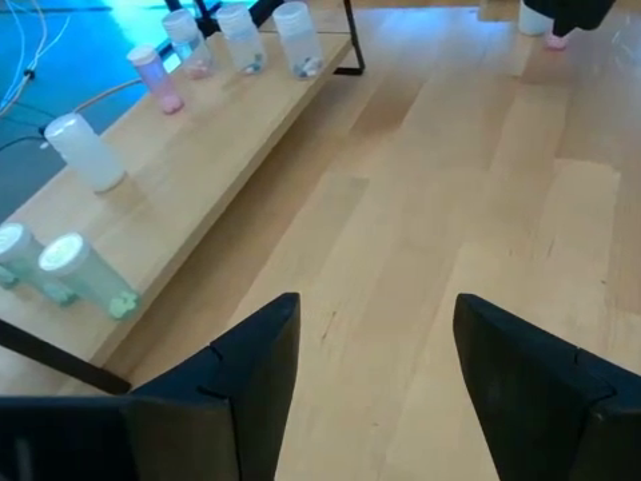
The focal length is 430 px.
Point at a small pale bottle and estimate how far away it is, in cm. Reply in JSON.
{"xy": [71, 261], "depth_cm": 24.0}
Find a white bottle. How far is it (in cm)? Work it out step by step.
Location: (74, 139)
Endpoints: (69, 166), (100, 139)
Size in pixels = √((100 - 69)² + (166 - 139)²) = 41 px
True size ≈ 3.4 cm
Distance = focal length × true size / size in pixels = 430 × 3.4 / 41 = 35.7 cm
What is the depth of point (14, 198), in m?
2.09
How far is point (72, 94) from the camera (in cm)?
269.1
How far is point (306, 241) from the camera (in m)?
0.35
